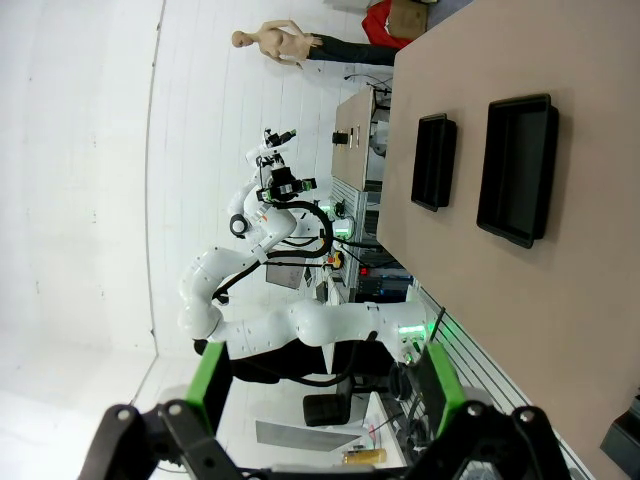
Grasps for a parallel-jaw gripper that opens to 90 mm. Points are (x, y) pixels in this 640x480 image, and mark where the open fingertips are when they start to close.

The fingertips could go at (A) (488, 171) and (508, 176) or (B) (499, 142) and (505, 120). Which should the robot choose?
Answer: A

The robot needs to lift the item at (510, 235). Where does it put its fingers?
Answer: [[510, 90], [520, 128]]

